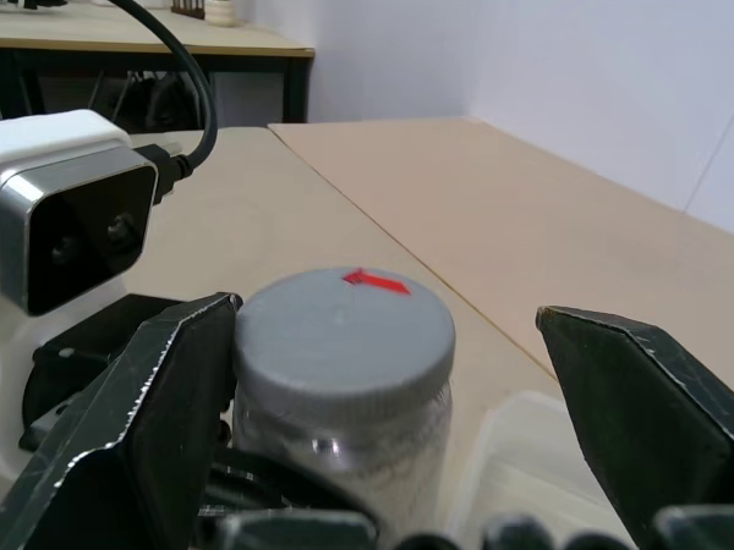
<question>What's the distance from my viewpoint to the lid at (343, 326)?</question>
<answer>~9.3 centimeters.</answer>
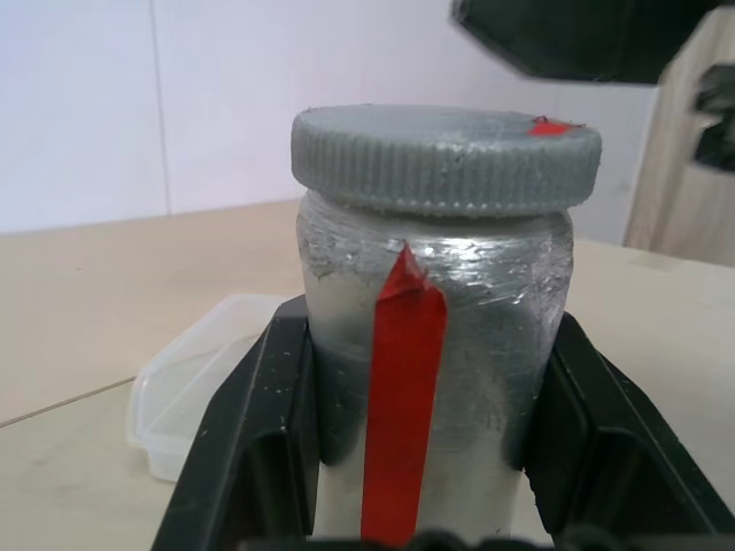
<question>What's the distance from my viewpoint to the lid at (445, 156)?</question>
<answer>~5.5 centimeters.</answer>
